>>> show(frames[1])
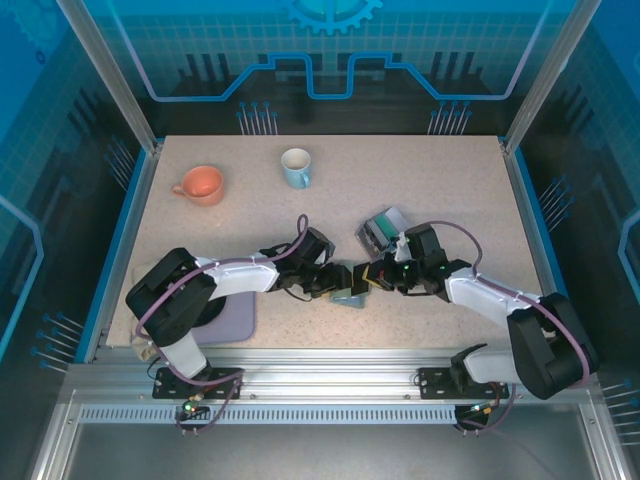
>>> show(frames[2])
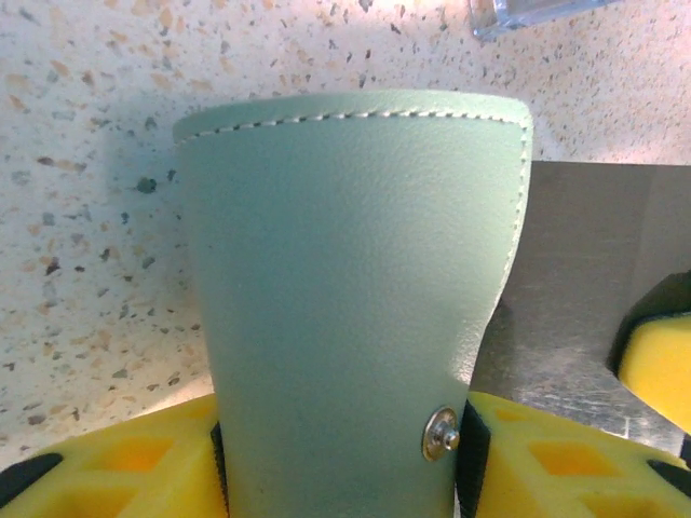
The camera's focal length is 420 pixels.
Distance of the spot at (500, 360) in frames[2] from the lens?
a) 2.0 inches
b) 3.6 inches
b
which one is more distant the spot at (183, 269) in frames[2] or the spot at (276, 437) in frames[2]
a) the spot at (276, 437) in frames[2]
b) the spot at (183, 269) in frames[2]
b
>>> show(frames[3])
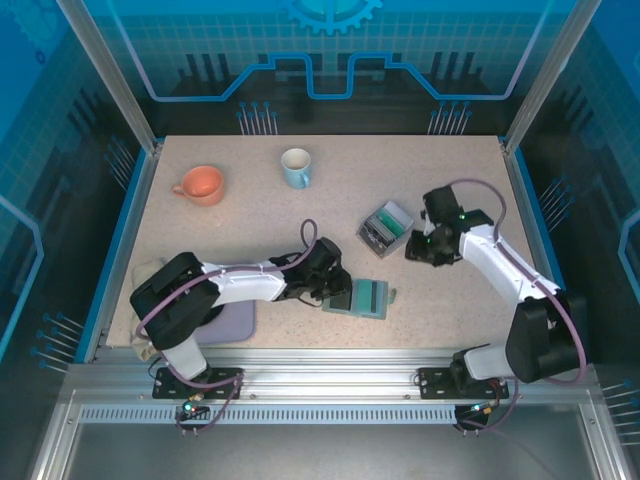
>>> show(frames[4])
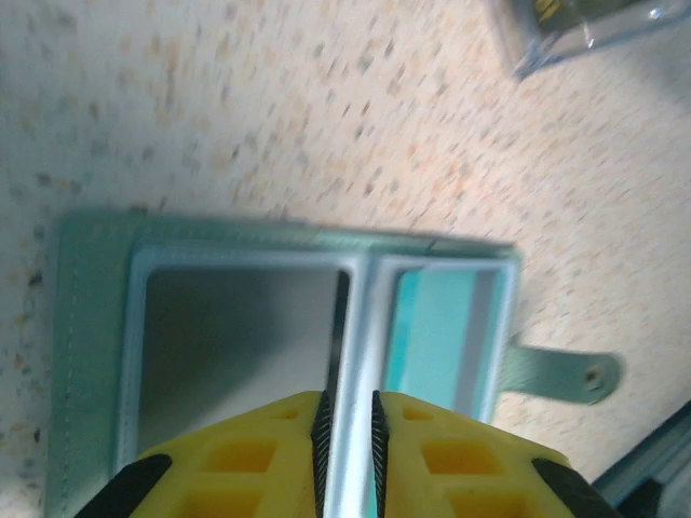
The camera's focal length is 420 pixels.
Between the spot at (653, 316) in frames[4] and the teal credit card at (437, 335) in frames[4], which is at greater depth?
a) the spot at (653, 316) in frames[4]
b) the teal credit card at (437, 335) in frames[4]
a
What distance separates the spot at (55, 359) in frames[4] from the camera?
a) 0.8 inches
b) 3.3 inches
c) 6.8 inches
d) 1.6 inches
b
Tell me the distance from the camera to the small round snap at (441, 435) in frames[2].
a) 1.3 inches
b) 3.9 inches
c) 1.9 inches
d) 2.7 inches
d
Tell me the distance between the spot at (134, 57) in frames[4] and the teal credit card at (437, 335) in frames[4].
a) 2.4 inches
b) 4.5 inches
b
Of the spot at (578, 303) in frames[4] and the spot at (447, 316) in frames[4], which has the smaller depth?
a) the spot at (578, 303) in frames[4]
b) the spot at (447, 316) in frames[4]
b
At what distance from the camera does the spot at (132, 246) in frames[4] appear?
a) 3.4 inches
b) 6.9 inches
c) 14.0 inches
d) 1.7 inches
a
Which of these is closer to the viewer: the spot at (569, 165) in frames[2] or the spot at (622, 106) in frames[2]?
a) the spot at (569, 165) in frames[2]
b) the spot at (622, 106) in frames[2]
a
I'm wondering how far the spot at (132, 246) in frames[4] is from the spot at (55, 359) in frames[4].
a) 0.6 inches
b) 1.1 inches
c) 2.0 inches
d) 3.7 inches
b
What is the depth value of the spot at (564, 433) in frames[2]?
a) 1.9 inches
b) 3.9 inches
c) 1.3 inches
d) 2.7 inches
d
